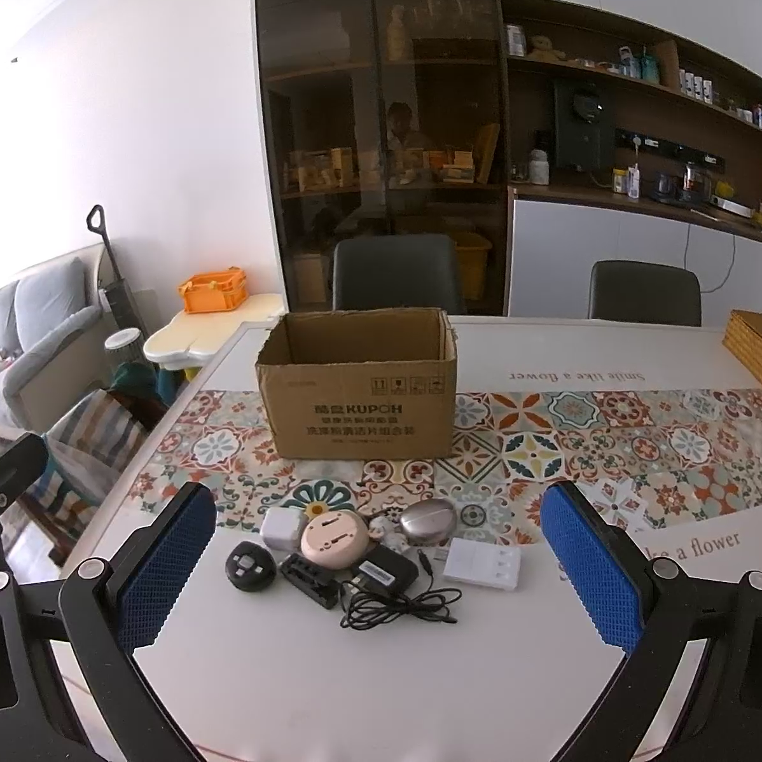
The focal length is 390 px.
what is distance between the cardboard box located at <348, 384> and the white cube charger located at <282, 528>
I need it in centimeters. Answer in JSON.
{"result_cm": 17.5}
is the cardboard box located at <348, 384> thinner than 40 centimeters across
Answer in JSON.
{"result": true}
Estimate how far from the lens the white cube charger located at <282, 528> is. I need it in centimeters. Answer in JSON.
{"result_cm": 38.8}
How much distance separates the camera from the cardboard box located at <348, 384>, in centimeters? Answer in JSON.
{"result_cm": 43.7}
